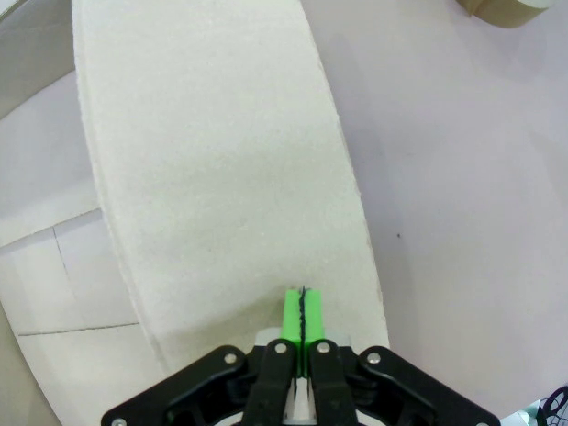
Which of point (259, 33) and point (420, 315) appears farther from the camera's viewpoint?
point (420, 315)

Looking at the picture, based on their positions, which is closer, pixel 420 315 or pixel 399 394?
pixel 399 394

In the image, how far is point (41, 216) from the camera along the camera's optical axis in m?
0.232

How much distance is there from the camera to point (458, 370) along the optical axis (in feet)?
0.778

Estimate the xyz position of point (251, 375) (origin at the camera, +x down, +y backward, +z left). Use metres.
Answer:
(0.050, -0.092, 0.010)

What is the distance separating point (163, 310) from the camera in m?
0.135

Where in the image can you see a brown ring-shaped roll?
(505, 5)

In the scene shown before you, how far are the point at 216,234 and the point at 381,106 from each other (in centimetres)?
15.4

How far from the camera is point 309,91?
13.3 centimetres

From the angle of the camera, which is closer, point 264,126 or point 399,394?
point 399,394

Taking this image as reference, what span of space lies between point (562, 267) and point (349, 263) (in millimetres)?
249

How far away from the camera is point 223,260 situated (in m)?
0.137

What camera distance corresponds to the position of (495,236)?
0.738 feet

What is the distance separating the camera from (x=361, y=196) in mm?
227

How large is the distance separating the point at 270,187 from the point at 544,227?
251 millimetres

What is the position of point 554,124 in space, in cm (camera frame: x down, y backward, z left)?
(-8.1, -21.3, -24.2)

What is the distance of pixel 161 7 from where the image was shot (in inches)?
4.73

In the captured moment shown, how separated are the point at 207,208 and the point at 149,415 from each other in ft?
0.280
